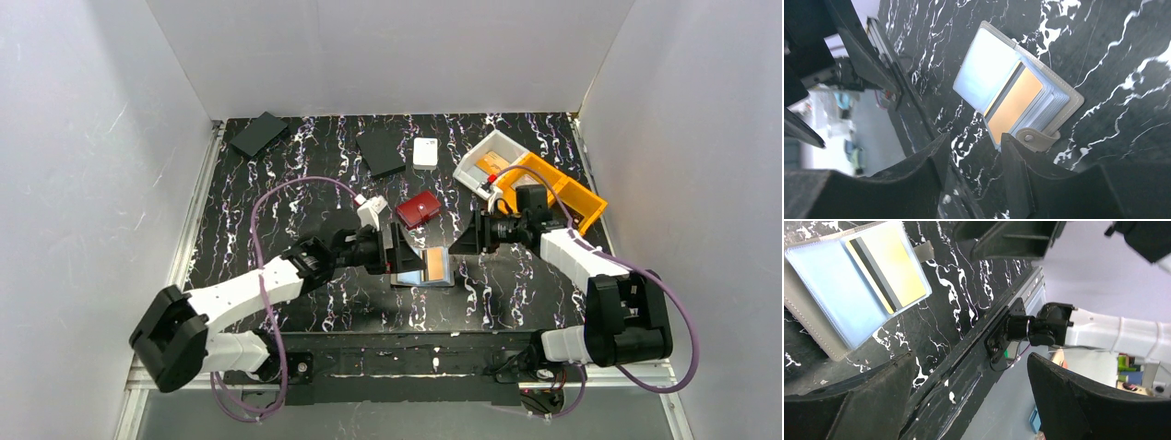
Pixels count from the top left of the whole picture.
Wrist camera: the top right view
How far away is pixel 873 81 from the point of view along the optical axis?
23.8cm

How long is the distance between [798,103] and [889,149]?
383 millimetres

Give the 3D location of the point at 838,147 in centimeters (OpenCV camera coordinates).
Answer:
(-65.4, 16.7, 91.7)

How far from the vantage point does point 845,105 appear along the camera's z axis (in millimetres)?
837

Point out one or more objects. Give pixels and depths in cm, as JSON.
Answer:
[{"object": "holder", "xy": [1069, 98], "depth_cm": 19.0}]

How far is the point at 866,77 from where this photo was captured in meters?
0.241

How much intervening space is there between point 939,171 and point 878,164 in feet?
2.081

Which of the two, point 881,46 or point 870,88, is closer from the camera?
point 870,88

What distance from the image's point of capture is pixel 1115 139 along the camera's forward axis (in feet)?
0.549

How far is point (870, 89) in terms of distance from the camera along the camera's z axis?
1.748 feet

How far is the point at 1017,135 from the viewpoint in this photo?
0.184 m

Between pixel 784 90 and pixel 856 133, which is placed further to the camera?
pixel 856 133

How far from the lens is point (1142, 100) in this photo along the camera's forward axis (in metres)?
0.154

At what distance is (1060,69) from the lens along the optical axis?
0.663 ft

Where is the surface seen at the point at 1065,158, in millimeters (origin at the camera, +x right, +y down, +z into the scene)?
(89, 47, 199)

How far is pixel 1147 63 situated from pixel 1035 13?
123 millimetres

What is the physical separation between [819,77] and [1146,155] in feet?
1.085

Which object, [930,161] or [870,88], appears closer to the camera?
[930,161]
